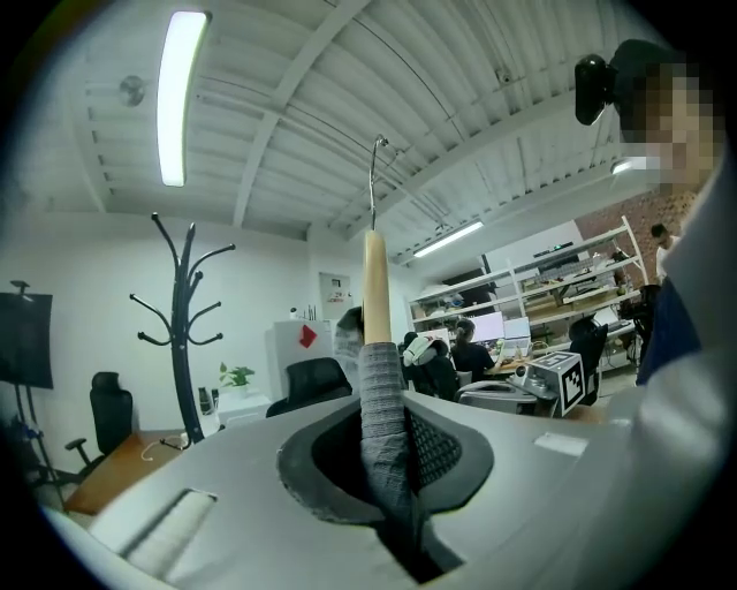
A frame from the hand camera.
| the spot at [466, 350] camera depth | 5.0 ft |
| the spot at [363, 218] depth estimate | 7.4 ft |
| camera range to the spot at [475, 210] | 7.7 ft |
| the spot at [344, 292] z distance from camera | 7.3 ft |
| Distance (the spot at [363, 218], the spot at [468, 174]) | 4.7 ft |
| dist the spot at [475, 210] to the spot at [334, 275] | 7.9 ft |
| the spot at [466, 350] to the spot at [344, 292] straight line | 5.1 ft |
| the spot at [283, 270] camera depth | 6.4 ft |
